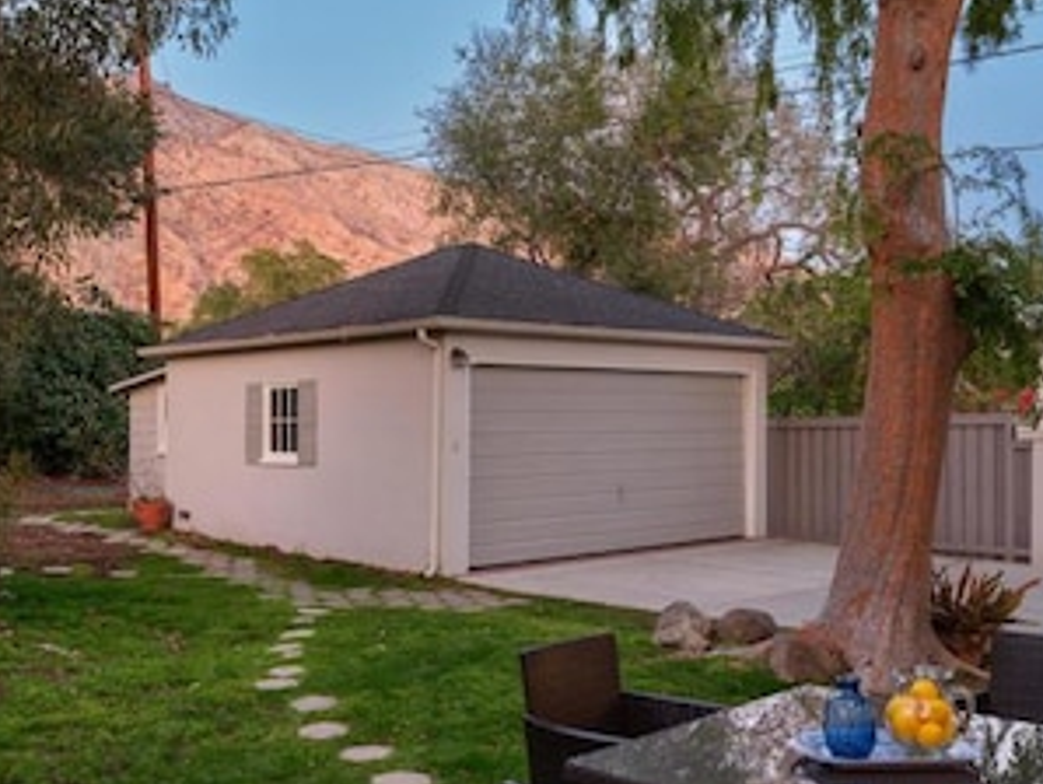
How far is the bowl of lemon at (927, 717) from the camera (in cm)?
286.3
